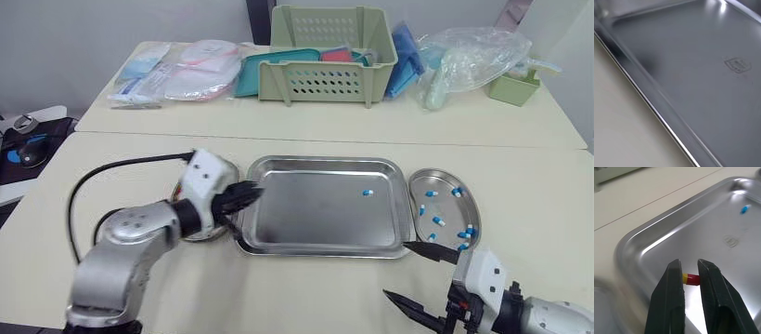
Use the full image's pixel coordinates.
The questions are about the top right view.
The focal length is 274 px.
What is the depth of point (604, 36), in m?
0.239
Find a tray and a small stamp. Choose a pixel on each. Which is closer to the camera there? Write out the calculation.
Tray: pixel (660, 33), depth ≈ 28.9 cm
Small stamp: pixel (737, 64), depth ≈ 25.6 cm
Compare the depths: 25.6 < 28.9
Closer: small stamp
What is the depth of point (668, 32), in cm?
29.0
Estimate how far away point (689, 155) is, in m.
0.161
